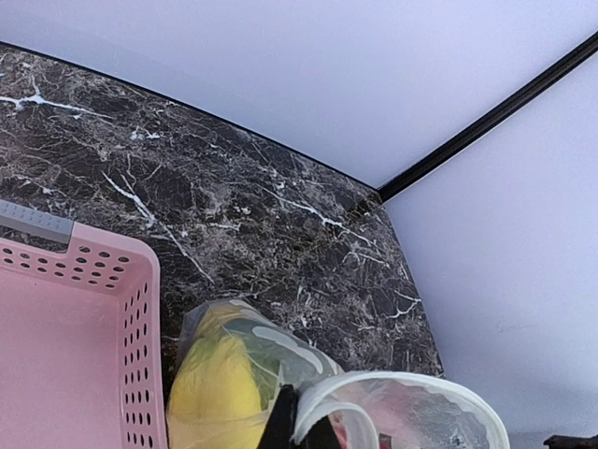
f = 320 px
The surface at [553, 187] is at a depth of 54.3 centimetres.
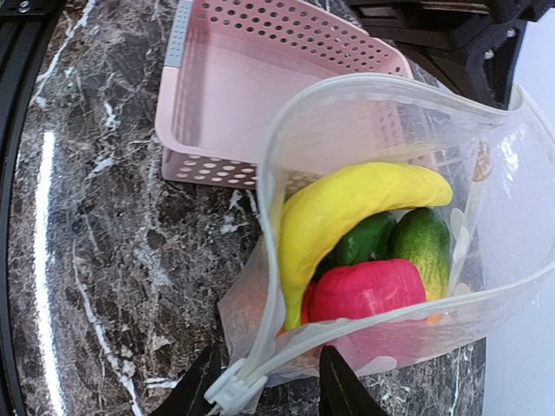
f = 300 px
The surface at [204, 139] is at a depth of 27.0 centimetres.
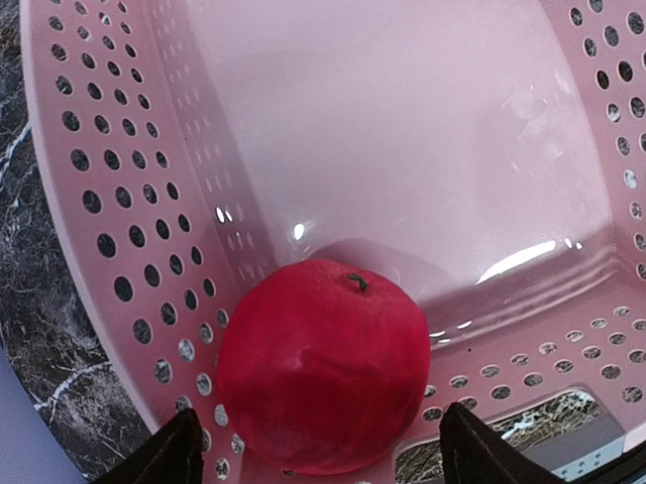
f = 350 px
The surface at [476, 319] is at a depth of 14.8 centimetres.
